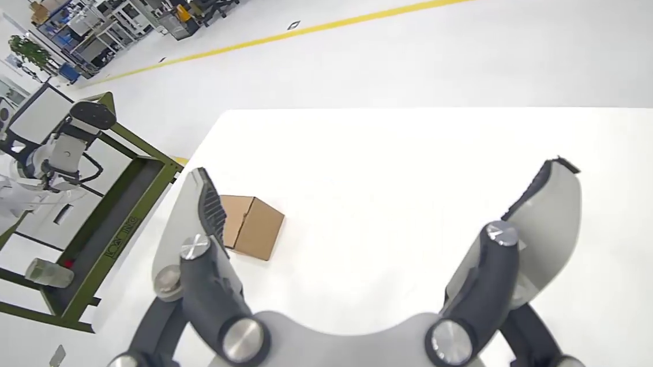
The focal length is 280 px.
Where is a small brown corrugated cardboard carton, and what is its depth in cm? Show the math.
Pixel: (252, 222)
Edge pixels: (238, 252), (255, 197)
Size in the image = √((255 − 238)² + (252 − 197)²) = 58 px
Actual size ≈ 8.5 cm
Depth = focal length × actual size ÷ size in the image = 280 × 8.5 ÷ 58 = 41.0 cm
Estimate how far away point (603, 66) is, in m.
1.05
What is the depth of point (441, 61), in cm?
151.0
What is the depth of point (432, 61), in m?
1.53
